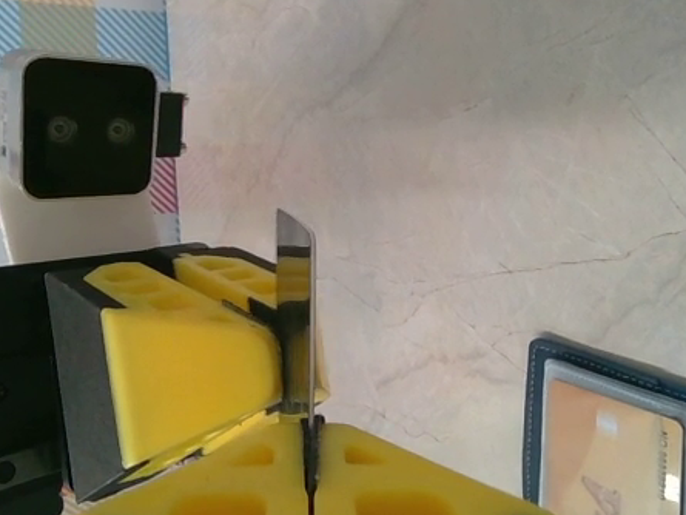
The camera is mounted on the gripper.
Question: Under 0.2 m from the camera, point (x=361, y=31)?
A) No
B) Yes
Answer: A)

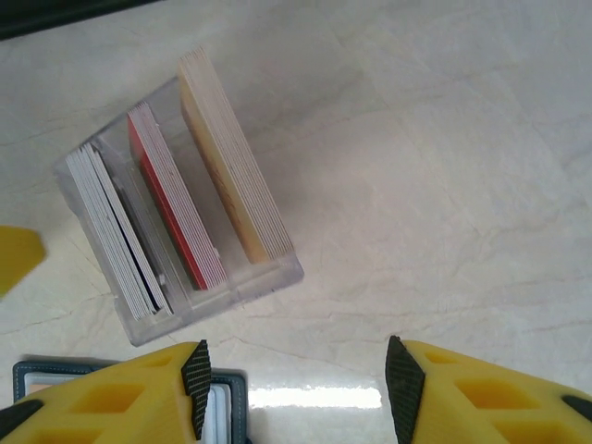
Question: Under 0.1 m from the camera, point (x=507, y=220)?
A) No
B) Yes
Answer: A)

